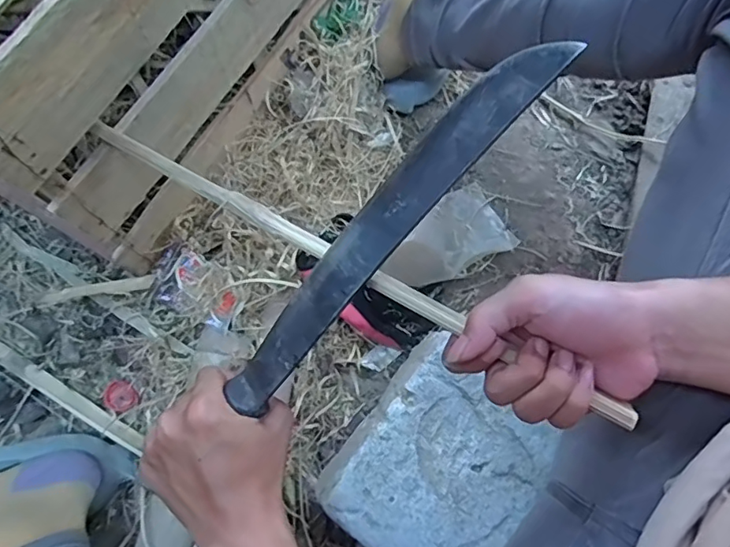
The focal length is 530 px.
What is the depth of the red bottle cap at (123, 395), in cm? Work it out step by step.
Endpoints: (102, 397), (139, 397)
True size ≈ 4.1 cm
Size in pixels = 139 - 102 = 37 px
Distance = focal length · true size / size in pixels = 530 · 4.1 / 37 = 58.7 cm
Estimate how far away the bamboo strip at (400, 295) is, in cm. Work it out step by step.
Endpoints: (95, 122), (636, 420)
True size ≈ 39.9 cm
Size in pixels = √((636 - 95)² + (420 - 122)²) = 618 px
Distance = focal length · true size / size in pixels = 530 · 39.9 / 618 = 34.2 cm
